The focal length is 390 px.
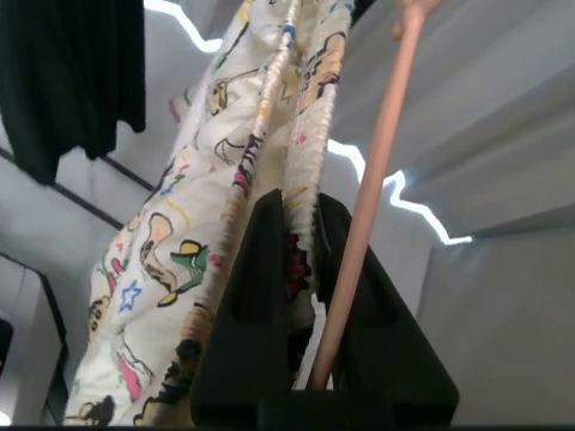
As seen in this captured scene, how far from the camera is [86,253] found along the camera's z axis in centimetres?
101.6

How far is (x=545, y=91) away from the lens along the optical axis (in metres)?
0.881

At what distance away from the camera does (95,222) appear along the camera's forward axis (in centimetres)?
104.7

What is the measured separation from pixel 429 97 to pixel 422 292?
729mm

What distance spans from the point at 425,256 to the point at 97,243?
1.129 meters

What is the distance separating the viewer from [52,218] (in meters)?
1.000

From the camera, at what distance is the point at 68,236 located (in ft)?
3.310

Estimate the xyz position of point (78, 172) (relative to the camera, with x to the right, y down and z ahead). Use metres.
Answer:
(-0.587, -0.120, 1.054)

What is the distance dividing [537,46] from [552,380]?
0.738 meters

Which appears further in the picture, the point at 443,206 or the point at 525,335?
the point at 443,206

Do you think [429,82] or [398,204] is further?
[398,204]

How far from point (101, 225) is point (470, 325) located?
1117 mm

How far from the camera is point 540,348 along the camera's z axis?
3.193 ft

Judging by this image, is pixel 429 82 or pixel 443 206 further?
pixel 443 206

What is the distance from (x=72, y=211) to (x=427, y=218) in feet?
3.940

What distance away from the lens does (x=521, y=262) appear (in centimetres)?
114.2

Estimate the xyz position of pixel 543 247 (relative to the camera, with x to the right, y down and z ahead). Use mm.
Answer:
(711, 89, 1109)

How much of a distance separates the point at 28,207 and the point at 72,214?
10.9cm

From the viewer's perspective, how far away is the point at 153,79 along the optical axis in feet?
3.902

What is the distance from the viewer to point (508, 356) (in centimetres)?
103.3

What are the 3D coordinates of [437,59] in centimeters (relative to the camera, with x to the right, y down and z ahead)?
(35.4, -36.9, 93.0)
